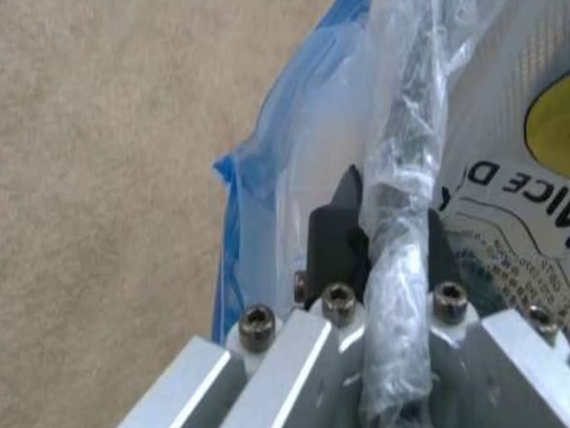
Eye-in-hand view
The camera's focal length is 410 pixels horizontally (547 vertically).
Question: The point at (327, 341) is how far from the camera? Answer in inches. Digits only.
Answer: 3.5

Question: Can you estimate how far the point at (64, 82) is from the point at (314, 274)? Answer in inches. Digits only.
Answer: 19.2

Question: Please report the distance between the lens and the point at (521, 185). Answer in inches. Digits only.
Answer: 7.8

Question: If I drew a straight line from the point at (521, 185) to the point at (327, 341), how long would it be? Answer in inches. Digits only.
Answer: 6.3

